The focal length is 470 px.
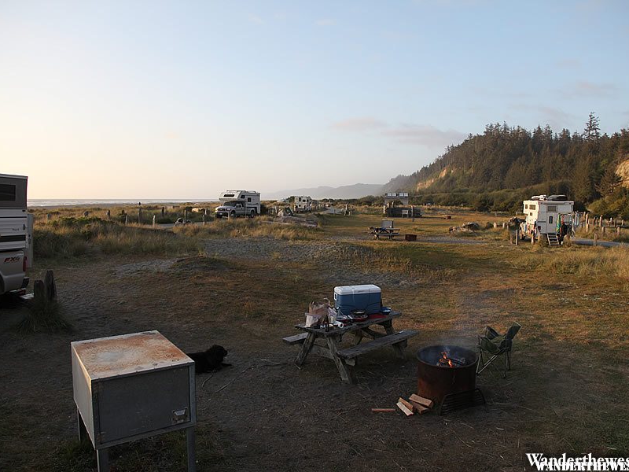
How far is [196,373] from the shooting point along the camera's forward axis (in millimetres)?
6614

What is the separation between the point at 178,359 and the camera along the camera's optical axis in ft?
12.8

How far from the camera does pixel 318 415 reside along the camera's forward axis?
17.8 feet

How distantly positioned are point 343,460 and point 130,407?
2.00m

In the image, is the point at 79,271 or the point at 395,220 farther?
the point at 395,220

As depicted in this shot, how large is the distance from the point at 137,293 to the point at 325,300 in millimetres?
5961

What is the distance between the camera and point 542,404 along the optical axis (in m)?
5.56

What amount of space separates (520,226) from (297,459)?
1155 inches

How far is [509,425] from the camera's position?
5061 mm

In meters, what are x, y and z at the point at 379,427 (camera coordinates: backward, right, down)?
(-5.09, 0.70, 2.06)

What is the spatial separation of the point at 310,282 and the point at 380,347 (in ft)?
22.8

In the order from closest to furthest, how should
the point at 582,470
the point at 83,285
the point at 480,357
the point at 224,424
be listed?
the point at 582,470 < the point at 224,424 < the point at 480,357 < the point at 83,285

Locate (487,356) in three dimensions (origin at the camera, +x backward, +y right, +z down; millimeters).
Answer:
(-7275, 2673, 1870)

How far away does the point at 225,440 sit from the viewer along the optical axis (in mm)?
4846

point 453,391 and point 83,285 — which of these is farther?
point 83,285

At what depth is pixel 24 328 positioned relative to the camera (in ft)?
27.5

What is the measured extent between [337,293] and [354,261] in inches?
392

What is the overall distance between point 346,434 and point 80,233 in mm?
19042

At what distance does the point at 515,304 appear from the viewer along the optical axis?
438 inches

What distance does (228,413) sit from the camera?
552cm

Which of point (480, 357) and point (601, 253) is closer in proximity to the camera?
point (480, 357)

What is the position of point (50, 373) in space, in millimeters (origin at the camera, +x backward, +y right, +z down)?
(-6681, -3669, 1910)

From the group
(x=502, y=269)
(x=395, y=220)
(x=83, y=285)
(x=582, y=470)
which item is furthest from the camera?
(x=395, y=220)
